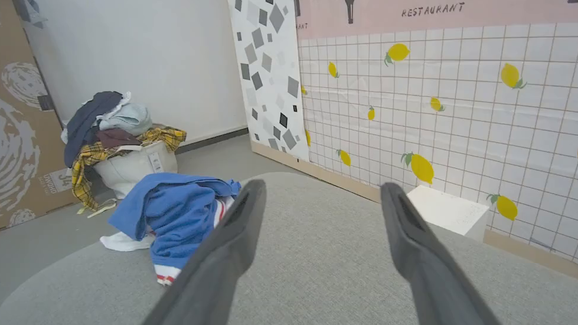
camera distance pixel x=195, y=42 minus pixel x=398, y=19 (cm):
100.3
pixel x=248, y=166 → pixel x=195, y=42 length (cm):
85.3
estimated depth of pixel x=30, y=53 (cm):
123.9
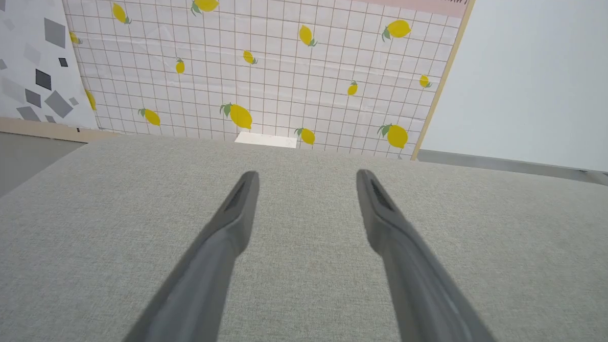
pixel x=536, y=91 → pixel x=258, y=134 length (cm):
117.1
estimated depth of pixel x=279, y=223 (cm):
26.8
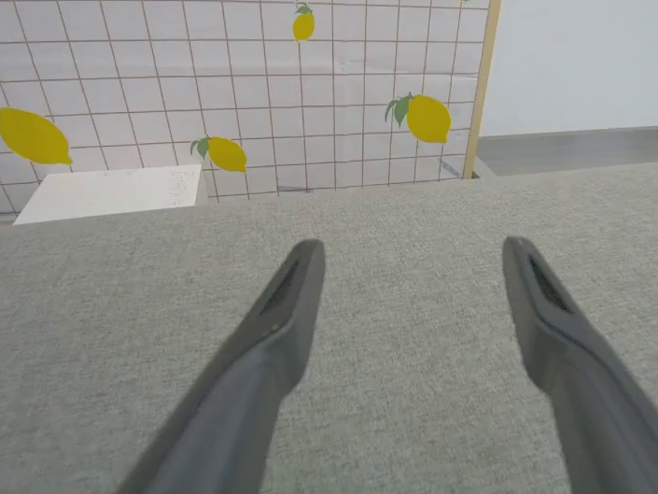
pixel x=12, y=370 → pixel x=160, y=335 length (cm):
4.6
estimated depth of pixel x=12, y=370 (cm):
16.7
